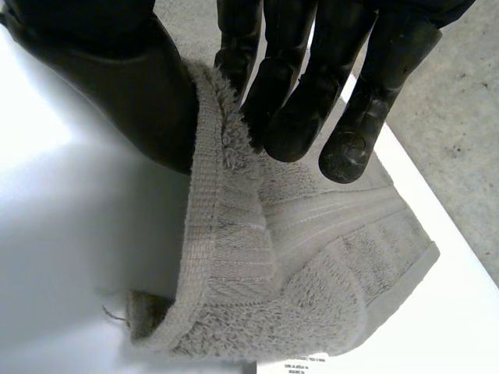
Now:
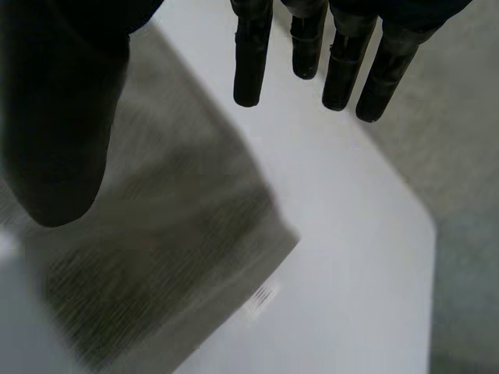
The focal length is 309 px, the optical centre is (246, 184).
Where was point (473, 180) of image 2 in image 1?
out of view
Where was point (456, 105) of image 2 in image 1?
out of view
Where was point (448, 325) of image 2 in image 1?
out of view
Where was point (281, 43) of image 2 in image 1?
[400, 150]
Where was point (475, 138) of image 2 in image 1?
out of view
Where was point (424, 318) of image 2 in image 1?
out of view
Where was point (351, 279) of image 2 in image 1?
out of view
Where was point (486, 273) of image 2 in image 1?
out of view
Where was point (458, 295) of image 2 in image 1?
out of view
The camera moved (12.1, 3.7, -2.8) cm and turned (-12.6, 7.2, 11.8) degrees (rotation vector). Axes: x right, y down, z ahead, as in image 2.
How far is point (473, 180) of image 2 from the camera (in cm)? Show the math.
Match in image 1: out of view, so can't triangulate
Depth ≈ 57.5 cm
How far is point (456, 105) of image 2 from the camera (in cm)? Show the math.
Match in image 1: out of view, so can't triangulate
Depth ≈ 54.5 cm
